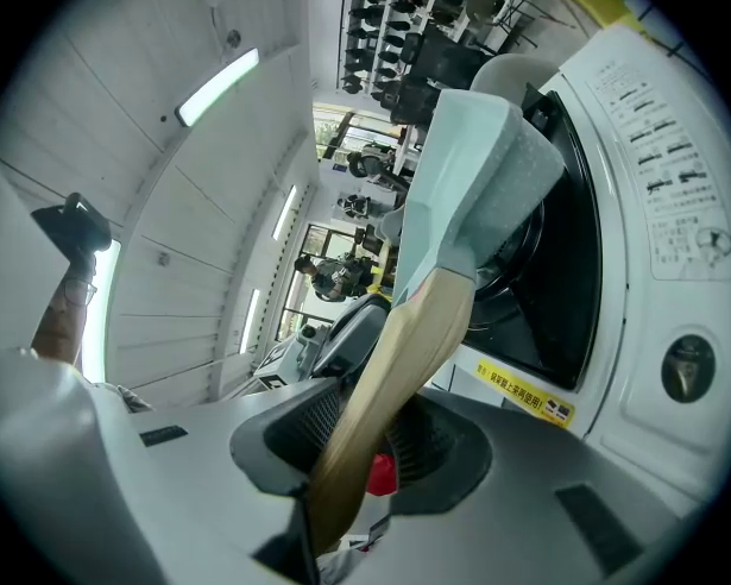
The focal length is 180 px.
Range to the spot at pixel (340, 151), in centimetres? Depth: 479 centimetres.
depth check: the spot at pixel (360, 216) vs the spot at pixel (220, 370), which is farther Farther: the spot at pixel (360, 216)
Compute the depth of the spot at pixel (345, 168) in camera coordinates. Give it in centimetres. Depth: 468 centimetres.
